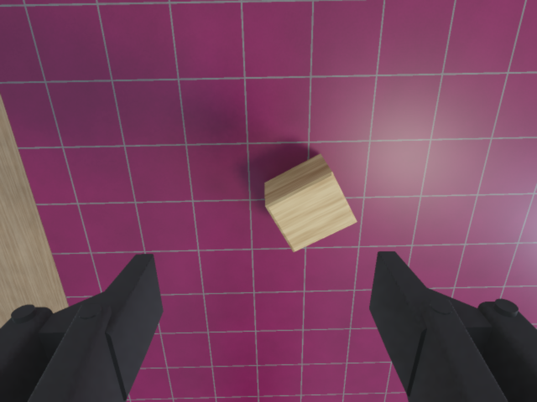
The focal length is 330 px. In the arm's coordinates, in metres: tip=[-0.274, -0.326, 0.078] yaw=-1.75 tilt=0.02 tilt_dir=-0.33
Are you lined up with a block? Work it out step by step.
Block: pixel (307, 203)
Spot straight below the gripper: (264, 177)
Gap right in the image ≈ 0.022 m
Gap up in the image ≈ -0.001 m
Image right, in the arm's axes = (cos(yaw), sin(yaw)) = (cos(-1.75), sin(-1.75)) = (-0.178, -0.984)
Image up, in the arm's axes = (-sin(yaw), cos(yaw)) = (0.984, -0.178)
Move = gap right × image right + gap up × image up = 0.022 × (-0.178, -0.984) + (-0.001) × (0.984, -0.178) = (-0.005, -0.021) m
New position = tip + move = (-0.274, -0.326) + (-0.005, -0.021) = (-0.279, -0.347) m
Distance to move = √((-0.005)² + (-0.021)²) = 0.022 m
Lined up (within 0.02 m)? 0.022 ≥ 0.02, so no
